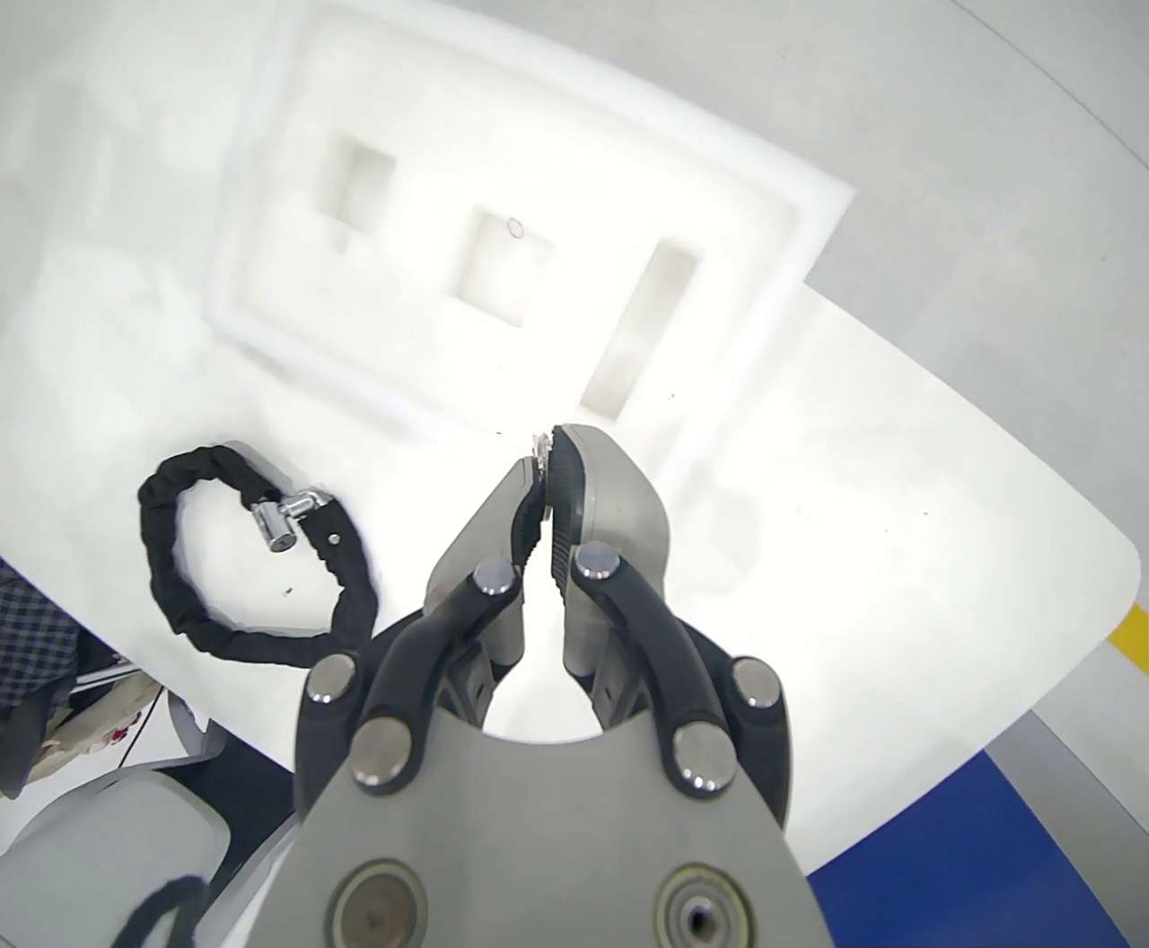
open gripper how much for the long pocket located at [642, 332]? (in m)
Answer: around 0.024 m
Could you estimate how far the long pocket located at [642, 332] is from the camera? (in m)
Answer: around 0.229 m
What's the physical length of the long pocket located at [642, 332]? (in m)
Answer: around 0.096 m
